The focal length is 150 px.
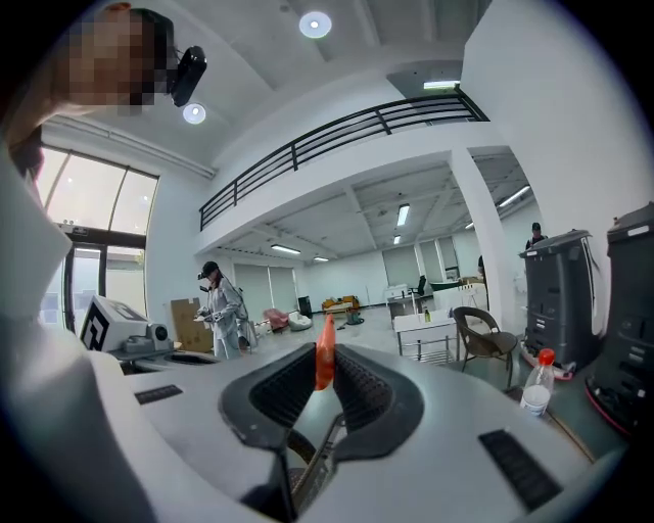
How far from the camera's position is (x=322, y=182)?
180.8 centimetres

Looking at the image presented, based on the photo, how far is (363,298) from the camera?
19.026ft

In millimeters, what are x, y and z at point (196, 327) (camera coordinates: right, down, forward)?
(-2725, 1256, 2559)

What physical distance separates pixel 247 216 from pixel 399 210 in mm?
2710

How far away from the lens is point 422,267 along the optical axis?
5152 mm

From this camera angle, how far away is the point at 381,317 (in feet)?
15.399

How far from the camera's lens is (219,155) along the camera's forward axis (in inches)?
117.37

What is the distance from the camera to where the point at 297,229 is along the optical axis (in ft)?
11.506

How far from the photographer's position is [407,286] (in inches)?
211.08

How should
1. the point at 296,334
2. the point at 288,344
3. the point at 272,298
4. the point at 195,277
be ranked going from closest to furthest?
1. the point at 195,277
2. the point at 288,344
3. the point at 296,334
4. the point at 272,298

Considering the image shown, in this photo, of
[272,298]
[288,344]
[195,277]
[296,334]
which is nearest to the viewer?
[195,277]

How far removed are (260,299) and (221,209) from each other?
3024 mm

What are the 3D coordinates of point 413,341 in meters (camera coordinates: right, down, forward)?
(0.939, 0.805, 1.458)

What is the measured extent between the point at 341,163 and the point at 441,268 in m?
5.306

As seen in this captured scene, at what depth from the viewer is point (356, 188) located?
2.339 m

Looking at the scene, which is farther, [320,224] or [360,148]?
[320,224]

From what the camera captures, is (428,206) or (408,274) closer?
(428,206)

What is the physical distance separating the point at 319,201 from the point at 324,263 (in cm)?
391.1

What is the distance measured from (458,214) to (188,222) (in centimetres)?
727.7

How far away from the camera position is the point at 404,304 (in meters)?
3.385

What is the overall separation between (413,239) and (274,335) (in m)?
5.859

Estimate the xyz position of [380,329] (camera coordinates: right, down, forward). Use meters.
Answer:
(1.345, 1.547, 3.599)

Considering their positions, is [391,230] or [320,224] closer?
[320,224]
